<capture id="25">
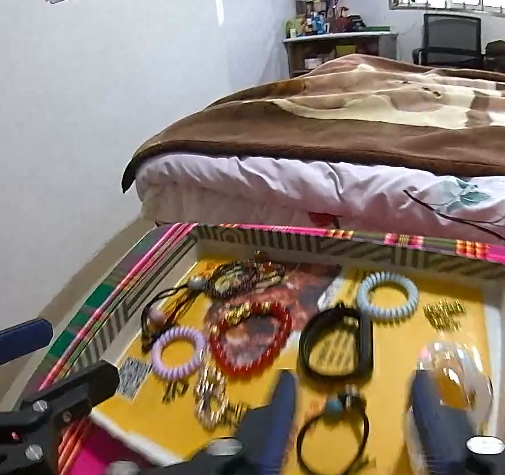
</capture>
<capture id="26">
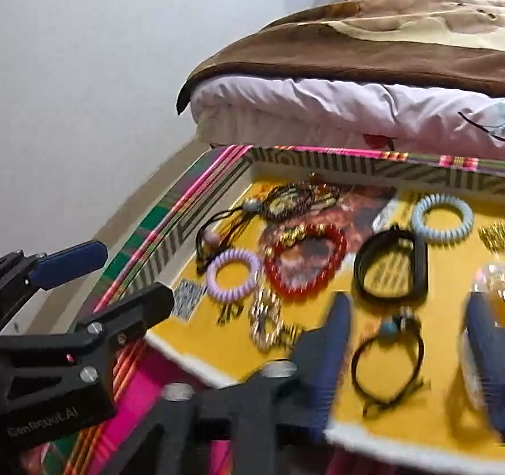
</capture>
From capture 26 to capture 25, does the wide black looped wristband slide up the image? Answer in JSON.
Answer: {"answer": "no"}
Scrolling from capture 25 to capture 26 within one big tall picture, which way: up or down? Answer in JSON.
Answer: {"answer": "down"}
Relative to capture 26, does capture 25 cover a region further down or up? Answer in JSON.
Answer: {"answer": "up"}
